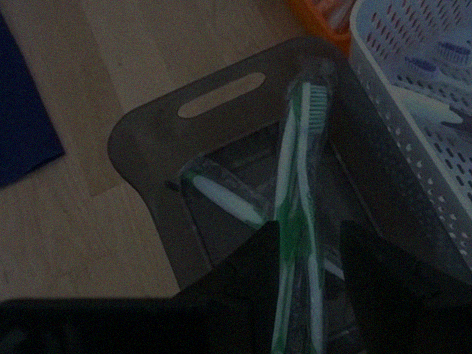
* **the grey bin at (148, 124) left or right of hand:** left
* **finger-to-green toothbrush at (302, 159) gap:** 9 centimeters
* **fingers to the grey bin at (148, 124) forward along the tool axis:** 8 centimeters
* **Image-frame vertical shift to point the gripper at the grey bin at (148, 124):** up
